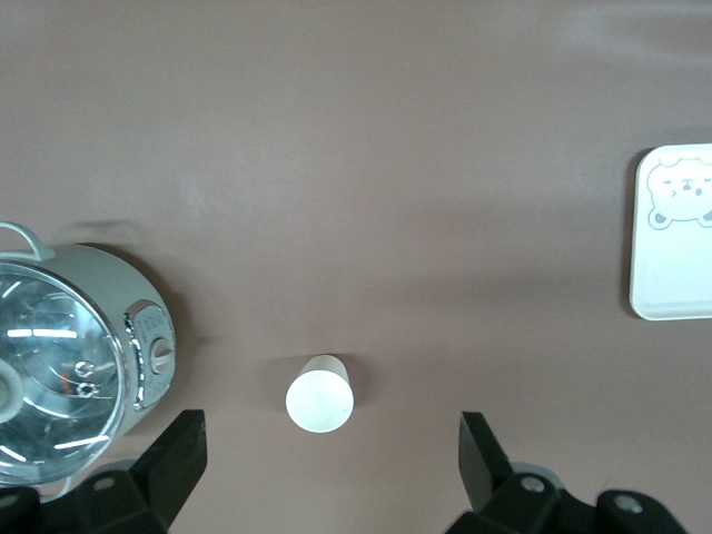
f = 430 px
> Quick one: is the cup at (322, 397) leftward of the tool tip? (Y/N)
Y
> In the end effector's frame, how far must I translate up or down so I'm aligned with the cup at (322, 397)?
0.110 m down
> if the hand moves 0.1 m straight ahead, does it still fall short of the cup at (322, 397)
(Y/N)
Y
